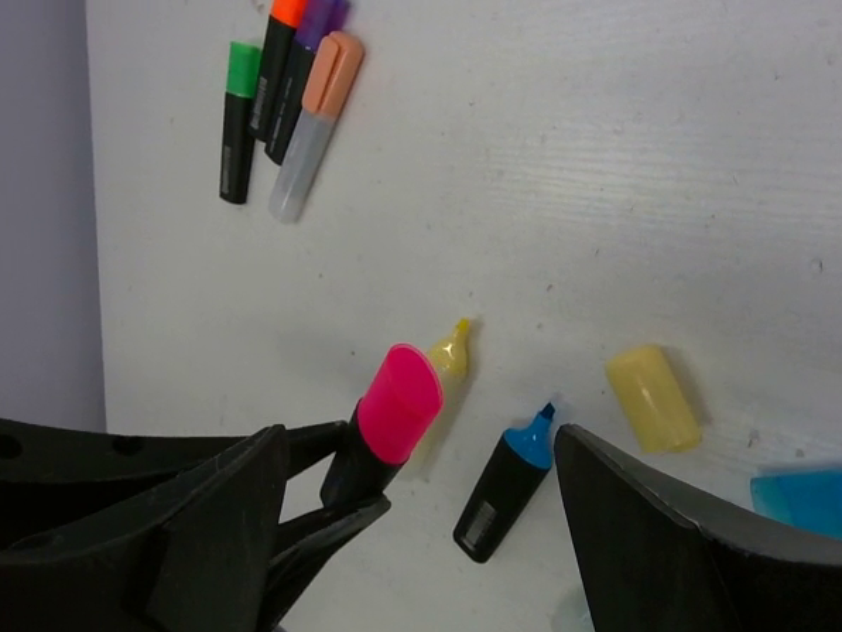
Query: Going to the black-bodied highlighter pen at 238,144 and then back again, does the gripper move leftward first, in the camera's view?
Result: yes
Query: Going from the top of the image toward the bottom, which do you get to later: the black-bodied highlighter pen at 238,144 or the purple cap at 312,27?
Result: the black-bodied highlighter pen
